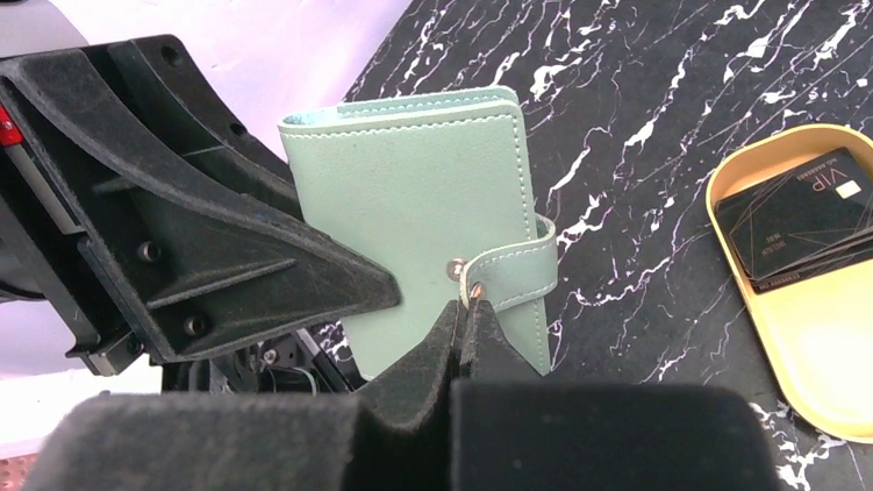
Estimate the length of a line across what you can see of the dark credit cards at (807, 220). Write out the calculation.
Real span ≈ 6.9 cm
Edge pixels: (785, 172), (830, 271)
Apparent span = √((830 − 785)² + (271 − 172)²) = 109 px
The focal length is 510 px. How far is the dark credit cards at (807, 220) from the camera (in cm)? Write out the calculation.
Depth = focal length × real span ÷ apparent span = 510 × 6.9 ÷ 109 = 32.3 cm
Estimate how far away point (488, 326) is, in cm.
11.7
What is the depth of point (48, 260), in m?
0.150
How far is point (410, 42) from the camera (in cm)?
61.4
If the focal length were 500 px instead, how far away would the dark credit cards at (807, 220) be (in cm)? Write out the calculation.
Depth = focal length × real span ÷ apparent span = 500 × 6.9 ÷ 109 = 31.7 cm
